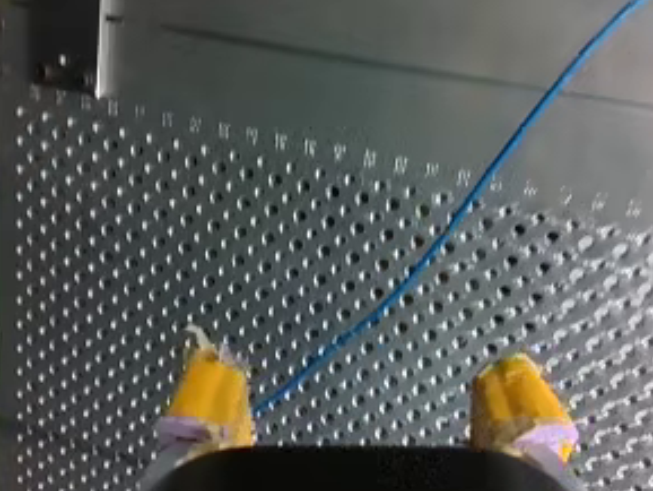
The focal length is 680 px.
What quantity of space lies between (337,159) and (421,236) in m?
0.072

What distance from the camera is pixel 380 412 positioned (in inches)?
18.48

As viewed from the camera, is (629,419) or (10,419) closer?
(629,419)

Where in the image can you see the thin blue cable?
[459, 209]

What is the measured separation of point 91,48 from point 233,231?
0.489 ft

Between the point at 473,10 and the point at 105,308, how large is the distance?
331 millimetres

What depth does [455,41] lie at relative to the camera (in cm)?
39.7

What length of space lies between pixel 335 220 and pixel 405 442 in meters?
0.164

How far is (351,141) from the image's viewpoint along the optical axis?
429 mm

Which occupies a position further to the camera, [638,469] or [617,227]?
[638,469]

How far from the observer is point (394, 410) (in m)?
0.466

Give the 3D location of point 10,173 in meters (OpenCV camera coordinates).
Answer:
(-0.227, -0.052, 0.504)

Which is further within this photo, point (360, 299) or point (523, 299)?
point (360, 299)

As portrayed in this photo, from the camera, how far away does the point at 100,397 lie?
1.746 feet

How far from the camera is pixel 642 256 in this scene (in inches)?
15.62

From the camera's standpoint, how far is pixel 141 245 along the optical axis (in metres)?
0.489

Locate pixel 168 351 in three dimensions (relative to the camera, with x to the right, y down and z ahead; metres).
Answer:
(-0.117, 0.079, 0.505)

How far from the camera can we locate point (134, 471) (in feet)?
1.782
